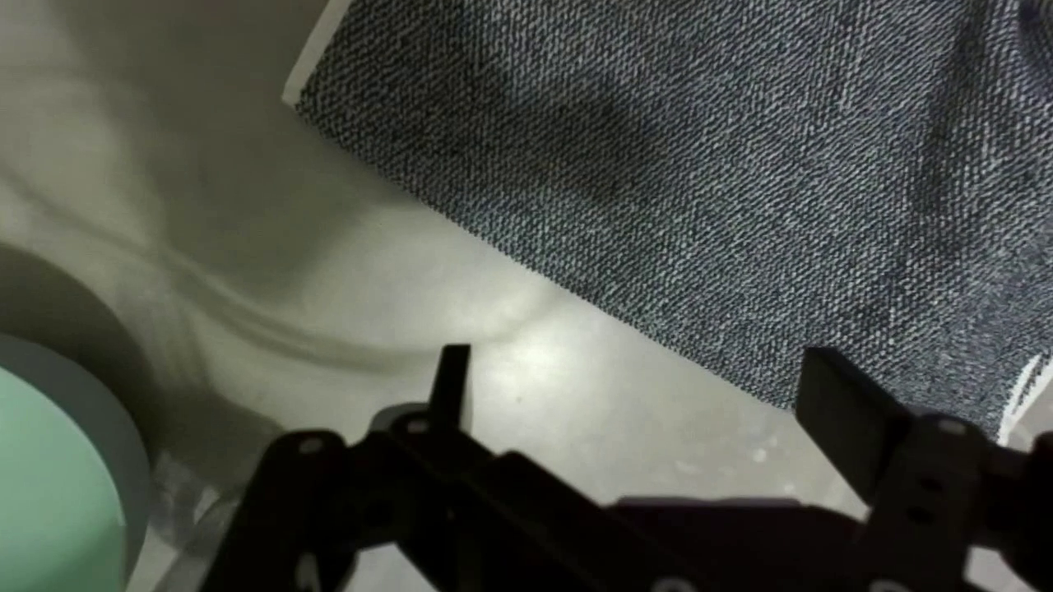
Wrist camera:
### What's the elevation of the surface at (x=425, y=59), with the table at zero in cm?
1.9 cm.

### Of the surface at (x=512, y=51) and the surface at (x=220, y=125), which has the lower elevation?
The surface at (x=220, y=125).

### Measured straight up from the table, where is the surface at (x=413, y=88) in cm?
1.8 cm.

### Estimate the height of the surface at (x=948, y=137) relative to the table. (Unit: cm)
2.5 cm.

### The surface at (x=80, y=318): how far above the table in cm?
0.0 cm.

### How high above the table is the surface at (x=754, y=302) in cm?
1.8 cm.

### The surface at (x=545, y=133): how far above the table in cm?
1.9 cm.

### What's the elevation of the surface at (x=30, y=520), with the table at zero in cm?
1.7 cm.

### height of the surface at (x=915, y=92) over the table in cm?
2.2 cm.

